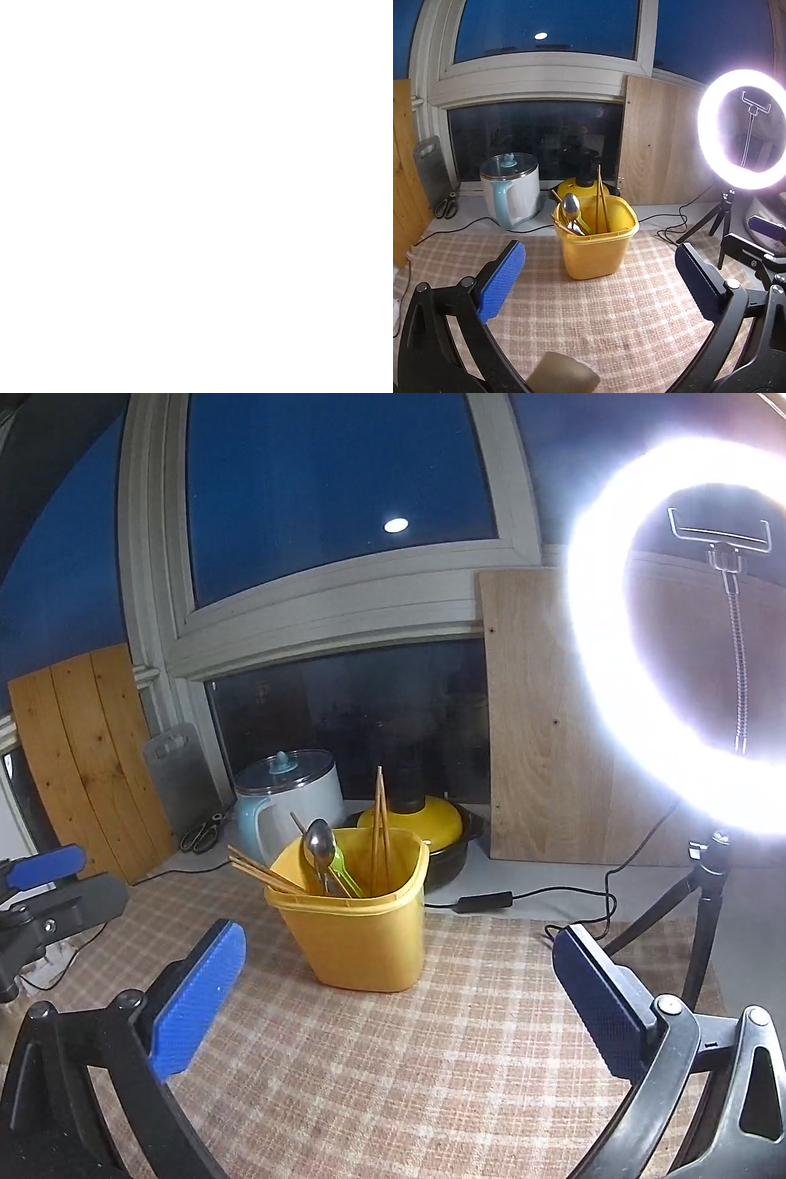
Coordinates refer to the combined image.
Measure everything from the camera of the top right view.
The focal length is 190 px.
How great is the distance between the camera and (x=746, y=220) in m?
0.52

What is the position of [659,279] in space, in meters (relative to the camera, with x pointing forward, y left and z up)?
(0.370, -0.156, -0.189)

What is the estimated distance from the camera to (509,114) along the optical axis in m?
0.53

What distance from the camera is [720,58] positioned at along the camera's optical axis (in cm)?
45.2

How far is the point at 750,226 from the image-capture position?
17.5 cm

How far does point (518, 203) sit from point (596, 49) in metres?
0.49

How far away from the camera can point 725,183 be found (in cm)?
34.3

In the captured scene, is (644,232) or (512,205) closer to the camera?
(512,205)

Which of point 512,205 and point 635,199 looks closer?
point 512,205

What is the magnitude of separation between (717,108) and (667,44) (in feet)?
1.23

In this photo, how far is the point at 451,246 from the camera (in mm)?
384

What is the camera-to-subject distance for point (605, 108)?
56.2 centimetres

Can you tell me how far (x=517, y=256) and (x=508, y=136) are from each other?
1.887 feet

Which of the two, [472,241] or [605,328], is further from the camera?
[472,241]

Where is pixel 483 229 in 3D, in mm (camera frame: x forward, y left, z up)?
(459, 299, -92)

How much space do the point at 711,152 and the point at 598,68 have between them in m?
0.38

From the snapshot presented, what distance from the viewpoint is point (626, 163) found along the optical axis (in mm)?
553
